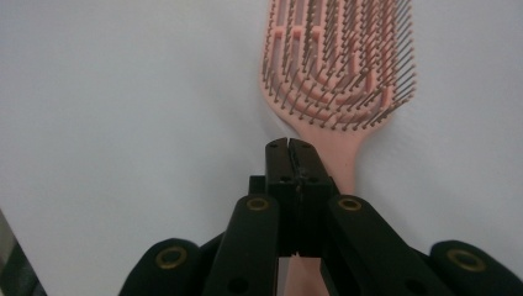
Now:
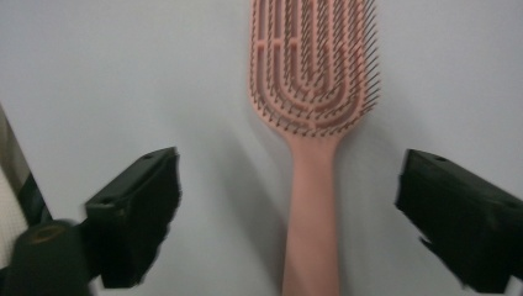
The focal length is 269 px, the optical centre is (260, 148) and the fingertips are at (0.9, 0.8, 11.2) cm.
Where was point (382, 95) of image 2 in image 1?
[418, 89]
